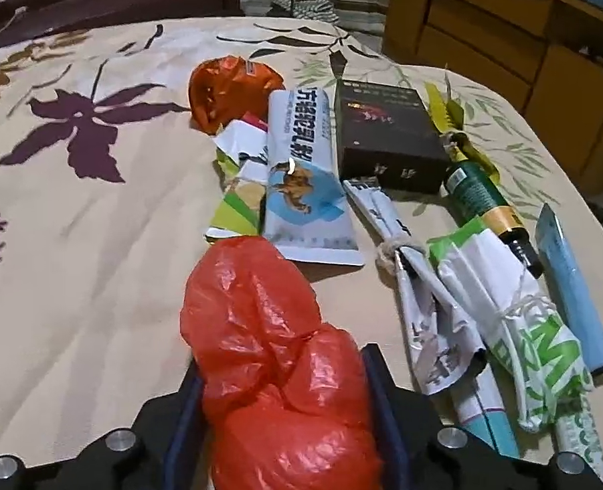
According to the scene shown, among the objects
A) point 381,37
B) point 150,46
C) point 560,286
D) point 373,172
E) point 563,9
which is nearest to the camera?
point 560,286

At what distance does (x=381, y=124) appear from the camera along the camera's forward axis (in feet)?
0.703

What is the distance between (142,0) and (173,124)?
1.818 m

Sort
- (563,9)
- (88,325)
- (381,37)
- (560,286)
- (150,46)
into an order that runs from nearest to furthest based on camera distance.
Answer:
(88,325) → (560,286) → (150,46) → (563,9) → (381,37)

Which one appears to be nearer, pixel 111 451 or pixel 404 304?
pixel 111 451

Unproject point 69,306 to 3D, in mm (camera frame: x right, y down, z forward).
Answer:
(-88, 23, 137)

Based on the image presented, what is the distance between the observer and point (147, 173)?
19.6cm

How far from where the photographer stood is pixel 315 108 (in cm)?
19.2

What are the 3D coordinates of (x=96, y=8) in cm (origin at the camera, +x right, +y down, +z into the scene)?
(-92.0, -109.3, 147.7)

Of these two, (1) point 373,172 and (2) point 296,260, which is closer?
(2) point 296,260

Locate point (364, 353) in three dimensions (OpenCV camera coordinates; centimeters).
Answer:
(1.7, 2.9, 10.8)

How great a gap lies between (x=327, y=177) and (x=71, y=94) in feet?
0.711

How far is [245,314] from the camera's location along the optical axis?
10.3 centimetres

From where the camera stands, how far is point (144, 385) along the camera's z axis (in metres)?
0.121

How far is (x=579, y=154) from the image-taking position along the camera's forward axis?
118.3 cm

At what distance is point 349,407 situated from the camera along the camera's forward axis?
0.293ft

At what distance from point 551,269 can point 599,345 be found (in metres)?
0.051

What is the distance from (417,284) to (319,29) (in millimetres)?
408

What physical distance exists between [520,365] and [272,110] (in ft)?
0.513

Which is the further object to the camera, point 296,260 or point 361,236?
point 361,236

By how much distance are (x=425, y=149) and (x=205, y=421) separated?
0.539ft

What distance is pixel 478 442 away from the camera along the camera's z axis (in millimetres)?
73

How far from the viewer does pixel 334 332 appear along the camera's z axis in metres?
0.104
